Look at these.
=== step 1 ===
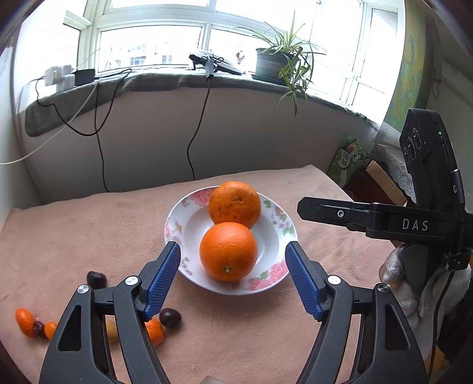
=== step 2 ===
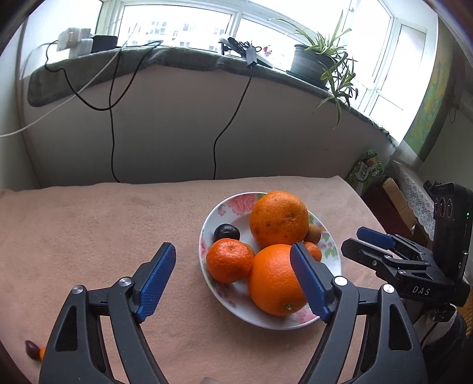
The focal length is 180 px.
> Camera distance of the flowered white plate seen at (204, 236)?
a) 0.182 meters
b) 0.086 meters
a
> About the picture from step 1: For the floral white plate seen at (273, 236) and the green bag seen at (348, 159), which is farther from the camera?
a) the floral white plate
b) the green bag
b
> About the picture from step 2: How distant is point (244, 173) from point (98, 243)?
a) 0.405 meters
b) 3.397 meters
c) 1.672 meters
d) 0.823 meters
a
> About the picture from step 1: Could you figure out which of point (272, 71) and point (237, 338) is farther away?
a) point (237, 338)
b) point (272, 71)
b
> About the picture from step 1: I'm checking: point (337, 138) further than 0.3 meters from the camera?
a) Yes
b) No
a
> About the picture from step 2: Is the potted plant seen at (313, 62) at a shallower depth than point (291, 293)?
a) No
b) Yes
a
